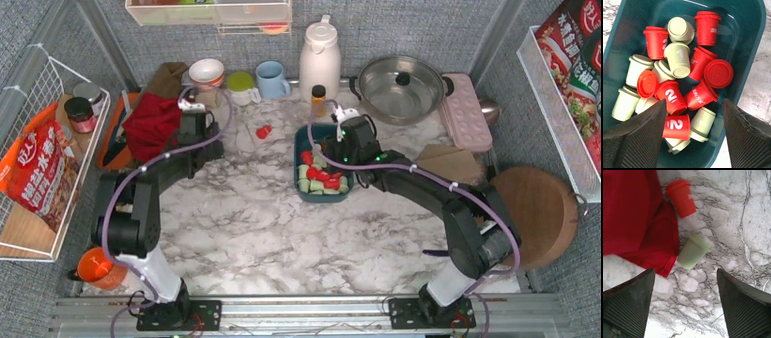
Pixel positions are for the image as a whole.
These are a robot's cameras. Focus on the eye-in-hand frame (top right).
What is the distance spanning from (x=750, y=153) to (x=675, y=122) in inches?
5.07

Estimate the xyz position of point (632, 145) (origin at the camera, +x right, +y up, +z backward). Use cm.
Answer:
(-2.5, -2.8, -7.2)

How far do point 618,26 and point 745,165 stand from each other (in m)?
0.190

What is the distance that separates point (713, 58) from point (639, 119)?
137 mm

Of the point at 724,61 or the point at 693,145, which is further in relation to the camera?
the point at 693,145

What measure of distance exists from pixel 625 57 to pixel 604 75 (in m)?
0.039

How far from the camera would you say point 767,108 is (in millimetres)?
227

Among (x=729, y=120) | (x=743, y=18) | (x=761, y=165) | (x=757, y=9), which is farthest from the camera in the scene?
(x=743, y=18)

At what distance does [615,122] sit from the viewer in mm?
226

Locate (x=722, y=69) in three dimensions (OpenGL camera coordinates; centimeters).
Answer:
(4.4, 1.8, -19.1)

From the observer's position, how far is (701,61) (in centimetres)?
20.5

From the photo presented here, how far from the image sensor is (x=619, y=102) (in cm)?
21.8

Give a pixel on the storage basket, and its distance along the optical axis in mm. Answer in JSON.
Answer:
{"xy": [755, 37], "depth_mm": 168}

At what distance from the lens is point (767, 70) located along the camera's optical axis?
0.226m

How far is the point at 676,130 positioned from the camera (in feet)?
0.622

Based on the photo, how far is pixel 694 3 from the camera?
0.233 metres

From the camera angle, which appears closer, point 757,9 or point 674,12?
point 757,9

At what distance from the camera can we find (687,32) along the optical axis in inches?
7.99
